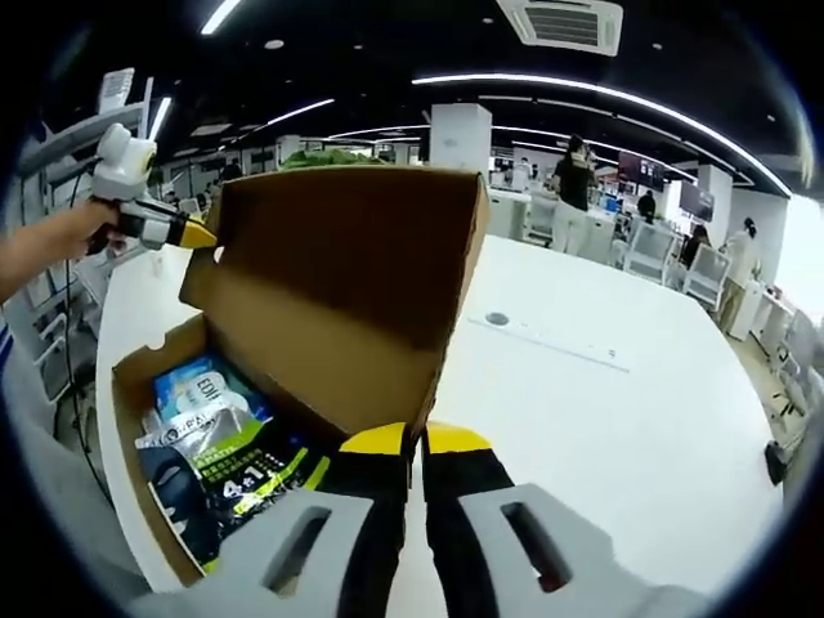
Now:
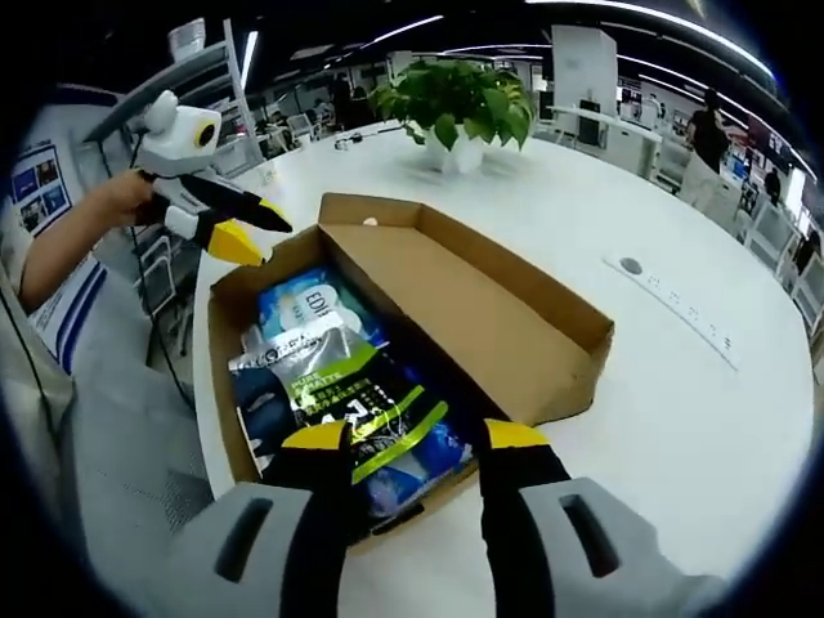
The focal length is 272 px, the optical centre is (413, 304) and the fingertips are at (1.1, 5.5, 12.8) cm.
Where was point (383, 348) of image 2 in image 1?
[268, 422]
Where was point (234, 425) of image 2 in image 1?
[148, 497]
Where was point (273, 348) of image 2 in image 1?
[173, 428]
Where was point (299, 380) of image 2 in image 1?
[199, 454]
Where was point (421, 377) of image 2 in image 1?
[304, 441]
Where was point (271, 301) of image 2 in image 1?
[166, 387]
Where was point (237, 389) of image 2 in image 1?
[146, 465]
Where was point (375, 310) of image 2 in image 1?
[258, 390]
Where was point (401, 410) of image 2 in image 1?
[291, 470]
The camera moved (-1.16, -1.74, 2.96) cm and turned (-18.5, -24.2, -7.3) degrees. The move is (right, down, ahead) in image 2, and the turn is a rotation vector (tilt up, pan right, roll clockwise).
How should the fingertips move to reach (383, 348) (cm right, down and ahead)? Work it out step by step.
In image 1: (268, 422)
Lens distortion: too large to triangulate
Depth ≈ 21.3 cm
Right of the camera = (x - centre x) · depth / focal length = (383 - 413) · 21.3 / 272 = -2.3 cm
Down from the camera = (y - centre y) · depth / focal length = (348 - 304) · 21.3 / 272 = 3.4 cm
Offset = (right, down, depth) - fingertips = (-2.3, 3.4, 21.3) - (1.1, 5.5, 12.8) = (-3.4, -2.1, 8.5) cm
Between the fingers? no
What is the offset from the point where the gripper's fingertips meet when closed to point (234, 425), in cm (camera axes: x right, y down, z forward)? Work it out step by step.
In image 1: (148, 497)
Lens distortion: too large to triangulate
Depth ≈ 15.1 cm
Right of the camera ≈ -12.9 cm
Down from the camera ≈ 8.8 cm
Offset = (right, down, depth) - fingertips = (-12.9, 8.8, 15.1) - (1.1, 5.5, 12.8) = (-14.0, 3.3, 2.3) cm
Between the fingers? no
